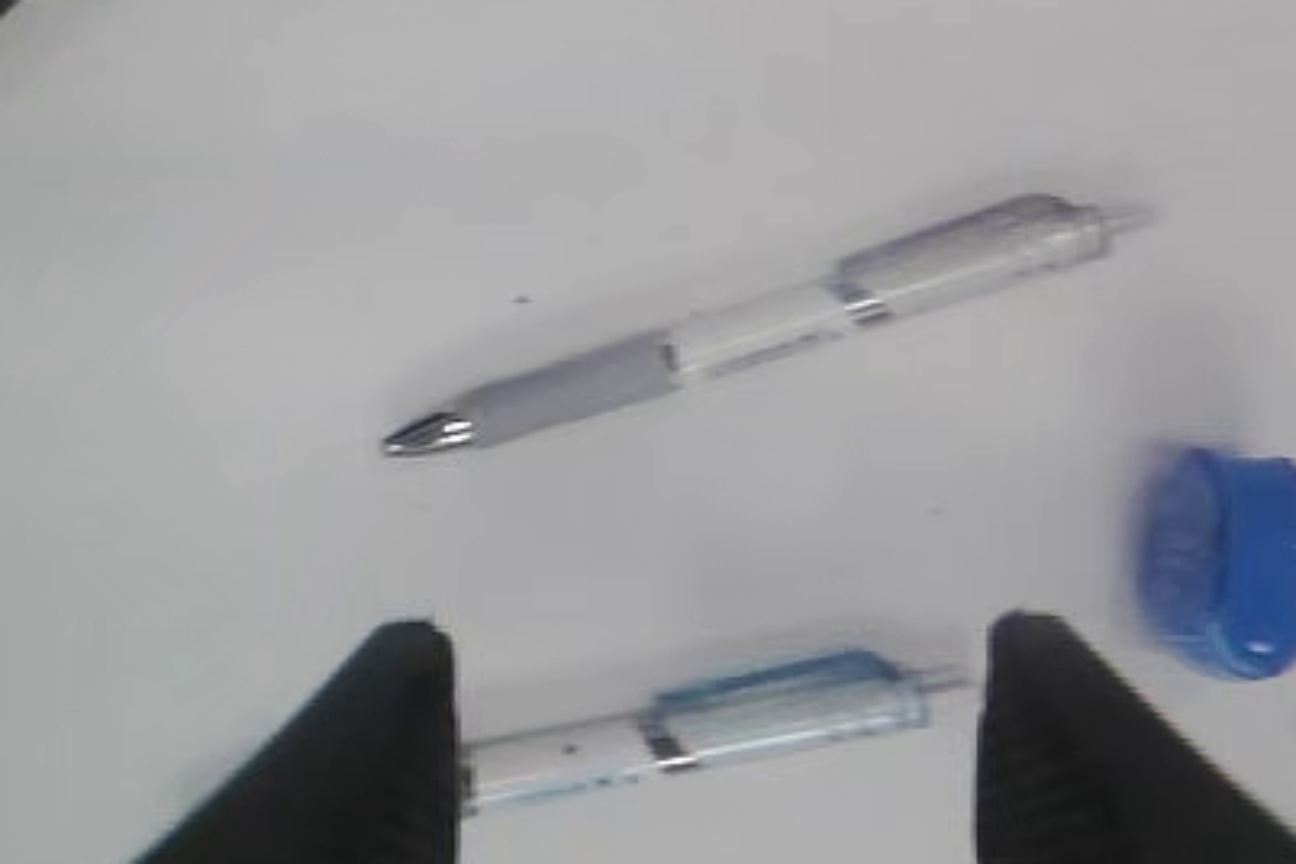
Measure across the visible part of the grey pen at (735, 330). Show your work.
True span ≈ 14.5 cm
Endpoints: (382, 443), (1122, 207)
Apparent span = sqrt((1122 - 382)^2 + (443 - 207)^2) = 777 px
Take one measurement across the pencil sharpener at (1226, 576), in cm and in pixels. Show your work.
True span ≈ 3.8 cm
Endpoints: (1226, 452), (1226, 678)
Apparent span = 678 - 452 = 226 px
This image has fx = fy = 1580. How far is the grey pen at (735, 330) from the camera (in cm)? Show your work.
Distance = focal length * true span / apparent span = 1580 * 14.5 / 777 = 29.5 cm
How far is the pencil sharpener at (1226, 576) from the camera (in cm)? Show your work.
Distance = focal length * true span / apparent span = 1580 * 3.8 / 226 = 26.6 cm
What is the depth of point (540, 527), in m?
0.295
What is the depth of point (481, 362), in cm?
29.5
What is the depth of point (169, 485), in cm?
29.2
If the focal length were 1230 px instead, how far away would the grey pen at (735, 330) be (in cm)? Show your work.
Distance = focal length * true span / apparent span = 1230 * 14.5 / 777 = 23.0 cm
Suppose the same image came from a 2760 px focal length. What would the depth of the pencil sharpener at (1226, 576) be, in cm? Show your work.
Distance = focal length * true span / apparent span = 2760 * 3.8 / 226 = 46.4 cm
